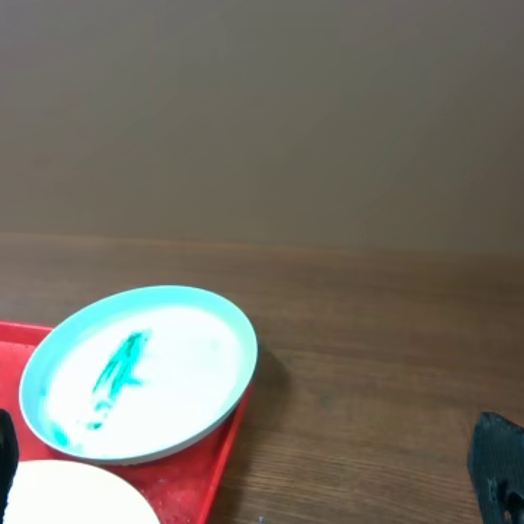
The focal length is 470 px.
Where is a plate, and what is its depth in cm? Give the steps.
Position in the image: (139, 371)
Endpoints: (30, 430), (247, 321)
Size in pixels = √((247 − 30)² + (430 − 321)²) = 243 px
Actual size ≈ 18.0 cm
Depth = focal length × actual size / size in pixels = 470 × 18.0 / 243 = 34.8 cm
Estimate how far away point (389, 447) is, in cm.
31.6
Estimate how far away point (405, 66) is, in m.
0.512
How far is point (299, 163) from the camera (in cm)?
58.4
